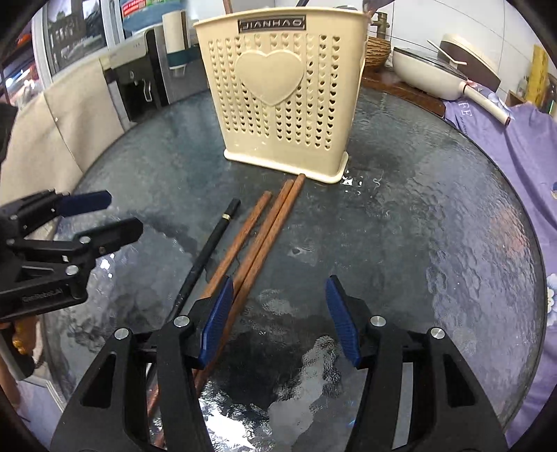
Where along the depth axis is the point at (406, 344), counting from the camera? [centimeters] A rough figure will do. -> The camera is 6 cm from the point at (406, 344).
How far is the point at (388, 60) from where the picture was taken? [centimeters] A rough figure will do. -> It's 59 cm away.
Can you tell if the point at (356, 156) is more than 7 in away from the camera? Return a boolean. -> True
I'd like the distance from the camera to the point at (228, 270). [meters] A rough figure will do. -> About 0.15 m from the camera.
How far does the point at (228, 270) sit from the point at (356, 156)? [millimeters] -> Straight line: 189 mm.
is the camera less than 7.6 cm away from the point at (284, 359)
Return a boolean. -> False
